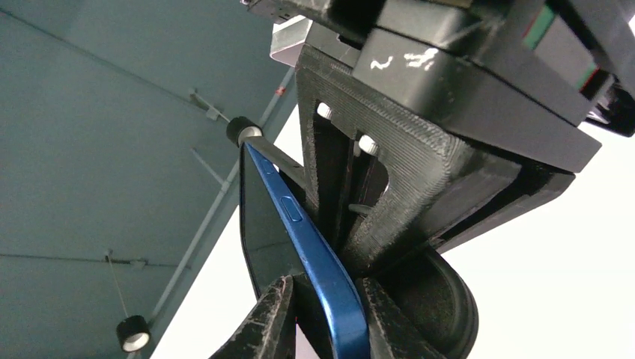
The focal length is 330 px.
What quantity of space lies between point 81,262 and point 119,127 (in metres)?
1.100

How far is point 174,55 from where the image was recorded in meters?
2.086

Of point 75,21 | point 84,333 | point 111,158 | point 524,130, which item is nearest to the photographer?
point 524,130

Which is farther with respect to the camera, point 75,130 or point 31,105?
point 75,130

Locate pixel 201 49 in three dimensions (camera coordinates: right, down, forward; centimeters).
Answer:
(-78.3, -85.7, 214.3)

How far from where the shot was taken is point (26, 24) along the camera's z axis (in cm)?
170.2

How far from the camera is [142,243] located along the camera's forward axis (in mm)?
2535

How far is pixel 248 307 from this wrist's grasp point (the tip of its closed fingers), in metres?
0.547

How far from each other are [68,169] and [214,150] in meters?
0.926

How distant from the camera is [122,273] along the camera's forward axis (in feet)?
8.478

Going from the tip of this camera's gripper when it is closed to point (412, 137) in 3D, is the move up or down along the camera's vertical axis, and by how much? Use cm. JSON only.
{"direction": "up", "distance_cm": 4.2}

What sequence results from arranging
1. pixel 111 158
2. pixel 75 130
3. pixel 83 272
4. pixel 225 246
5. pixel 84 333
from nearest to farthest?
pixel 225 246 < pixel 75 130 < pixel 111 158 < pixel 83 272 < pixel 84 333

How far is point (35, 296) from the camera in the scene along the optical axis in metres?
2.334

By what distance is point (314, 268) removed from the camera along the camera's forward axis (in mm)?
84

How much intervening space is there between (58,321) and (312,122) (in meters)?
3.332

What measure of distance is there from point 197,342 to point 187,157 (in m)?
1.956

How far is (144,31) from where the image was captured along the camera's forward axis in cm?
195.4

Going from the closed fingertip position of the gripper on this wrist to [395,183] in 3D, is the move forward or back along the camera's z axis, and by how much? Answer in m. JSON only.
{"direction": "back", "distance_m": 0.025}

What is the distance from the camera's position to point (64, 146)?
2.013m

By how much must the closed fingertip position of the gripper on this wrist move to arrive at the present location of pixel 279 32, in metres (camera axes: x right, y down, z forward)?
(-0.019, -0.098, 0.045)

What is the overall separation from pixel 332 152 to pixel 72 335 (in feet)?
11.274

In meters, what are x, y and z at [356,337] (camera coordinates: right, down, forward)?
(0.008, 0.035, 0.071)

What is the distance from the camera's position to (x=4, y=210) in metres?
2.004

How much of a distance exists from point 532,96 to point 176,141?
8.204 ft

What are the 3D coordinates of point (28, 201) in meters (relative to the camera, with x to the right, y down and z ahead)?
(-1.857, 0.147, 2.048)

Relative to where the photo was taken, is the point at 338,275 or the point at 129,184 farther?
the point at 129,184

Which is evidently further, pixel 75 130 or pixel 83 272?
pixel 83 272
